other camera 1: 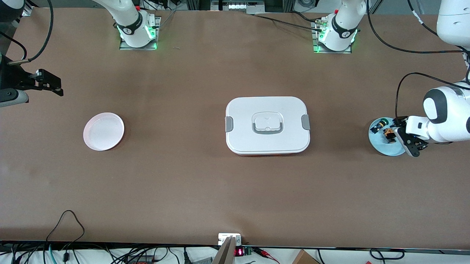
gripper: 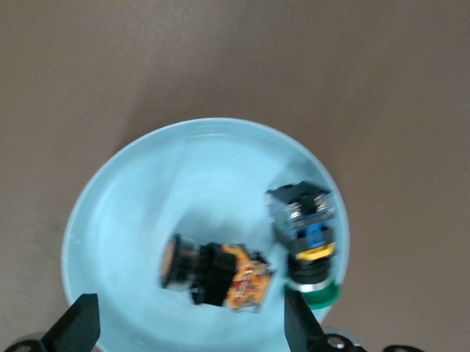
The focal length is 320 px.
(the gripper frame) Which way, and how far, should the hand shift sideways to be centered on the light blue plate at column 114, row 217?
Approximately 5.3 cm left.
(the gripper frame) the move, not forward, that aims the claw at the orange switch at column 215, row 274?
Adjust 1.1 cm right and 0.3 cm up.
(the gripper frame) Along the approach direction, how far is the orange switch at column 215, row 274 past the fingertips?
Roughly 2.6 cm ahead of the tips.
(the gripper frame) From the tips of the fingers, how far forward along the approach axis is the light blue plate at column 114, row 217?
Something like 4.2 cm.
